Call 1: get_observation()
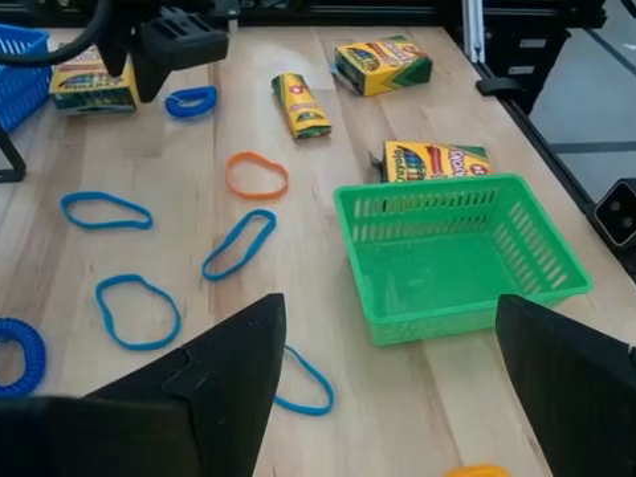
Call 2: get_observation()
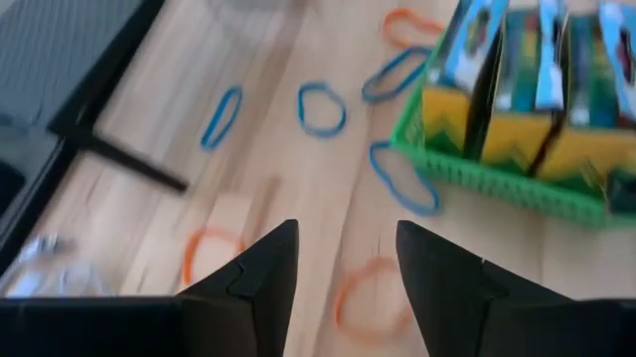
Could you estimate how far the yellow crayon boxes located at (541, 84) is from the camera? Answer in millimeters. Approximately 149 millimetres.
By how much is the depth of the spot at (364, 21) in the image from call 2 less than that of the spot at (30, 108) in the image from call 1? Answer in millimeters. 95 millimetres.
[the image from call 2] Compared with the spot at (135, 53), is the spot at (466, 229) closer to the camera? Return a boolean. True
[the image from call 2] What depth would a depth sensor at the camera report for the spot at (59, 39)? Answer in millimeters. Approximately 265 millimetres.
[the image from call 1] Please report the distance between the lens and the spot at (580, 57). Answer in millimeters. Approximately 2375 millimetres.
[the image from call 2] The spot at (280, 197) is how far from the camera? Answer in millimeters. Approximately 294 millimetres.
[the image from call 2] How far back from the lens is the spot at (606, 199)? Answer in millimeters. Approximately 165 millimetres.
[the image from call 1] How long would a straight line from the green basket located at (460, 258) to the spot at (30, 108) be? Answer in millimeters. Approximately 438 millimetres.
